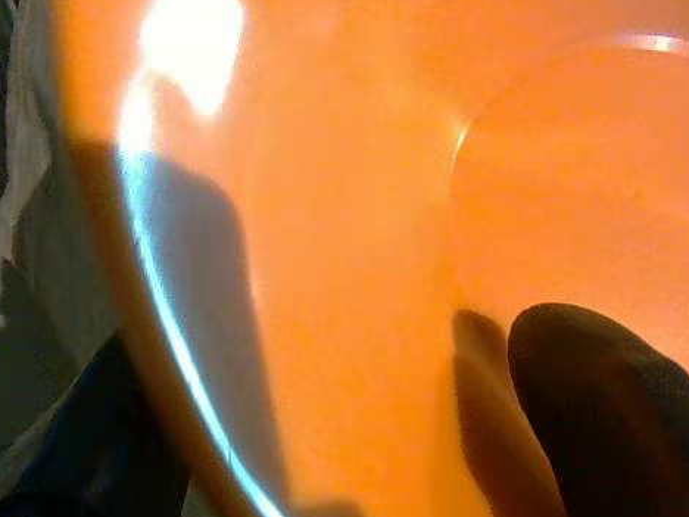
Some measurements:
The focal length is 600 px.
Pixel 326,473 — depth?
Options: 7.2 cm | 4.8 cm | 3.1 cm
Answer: 7.2 cm
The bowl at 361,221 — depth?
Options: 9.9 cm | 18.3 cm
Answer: 9.9 cm
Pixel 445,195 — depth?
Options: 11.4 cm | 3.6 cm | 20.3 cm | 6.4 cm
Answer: 11.4 cm
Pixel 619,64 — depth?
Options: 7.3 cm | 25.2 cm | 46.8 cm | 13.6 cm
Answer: 13.6 cm
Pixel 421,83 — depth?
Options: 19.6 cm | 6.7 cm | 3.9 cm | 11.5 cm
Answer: 11.5 cm
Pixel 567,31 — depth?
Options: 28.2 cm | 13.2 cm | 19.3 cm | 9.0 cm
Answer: 13.2 cm
